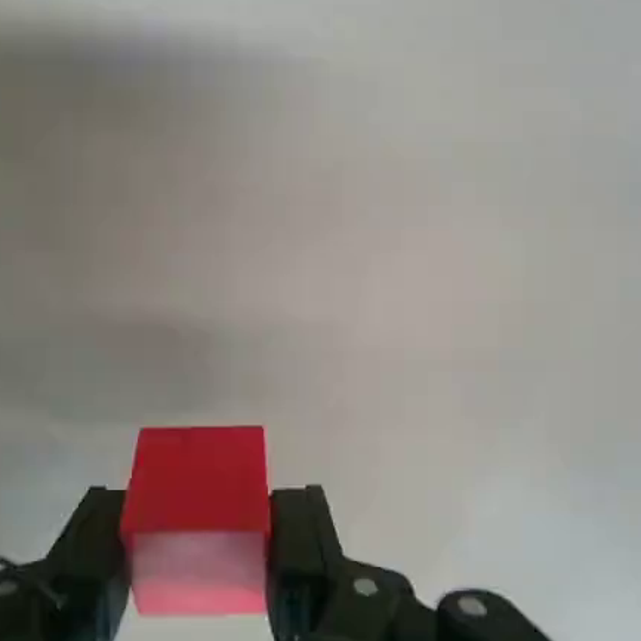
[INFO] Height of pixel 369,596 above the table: 0.135 m.
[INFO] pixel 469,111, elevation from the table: 0.000 m.
